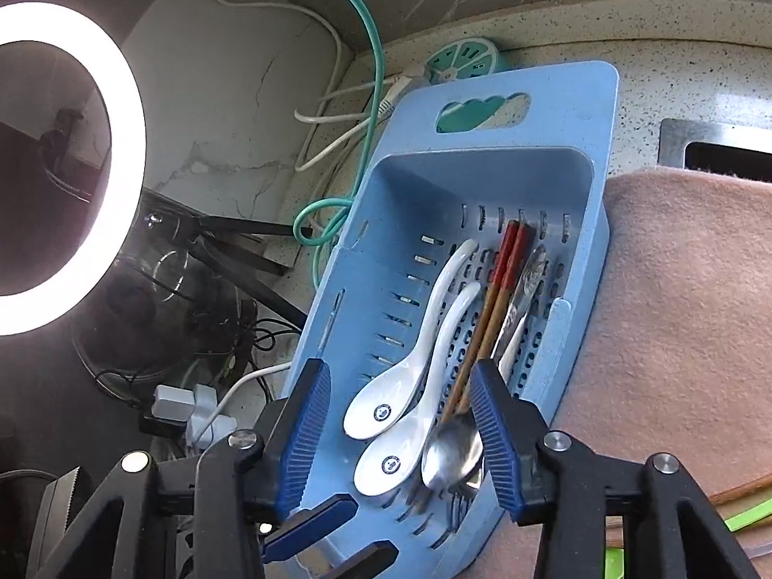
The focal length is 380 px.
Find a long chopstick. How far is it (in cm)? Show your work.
Pixel: (496, 274)
Edges: (447, 419), (516, 221)
Span in pixels = √((516 - 447)² + (419 - 221)²) = 210 px
Real span ≈ 14.3 cm
Depth = focal length × real span / span in pixels = 380 × 14.3 / 210 = 25.9 cm
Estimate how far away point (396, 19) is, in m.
0.370
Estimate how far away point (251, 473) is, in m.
0.068
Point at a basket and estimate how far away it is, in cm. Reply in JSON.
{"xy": [432, 189], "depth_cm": 28.8}
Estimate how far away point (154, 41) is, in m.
0.286
